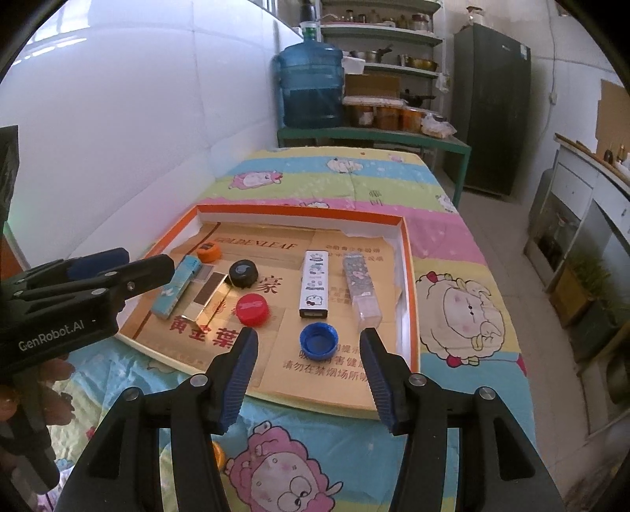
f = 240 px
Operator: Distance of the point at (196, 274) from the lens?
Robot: Somewhere near 25.5 cm.
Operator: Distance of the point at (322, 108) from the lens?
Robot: Somewhere near 83.2 cm.
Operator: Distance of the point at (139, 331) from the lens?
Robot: Somewhere near 20.4 cm.
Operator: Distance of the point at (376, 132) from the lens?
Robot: Somewhere near 80.9 cm.
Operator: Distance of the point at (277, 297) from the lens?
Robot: Somewhere near 23.1 cm.
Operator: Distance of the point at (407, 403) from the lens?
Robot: Somewhere near 6.3 cm.
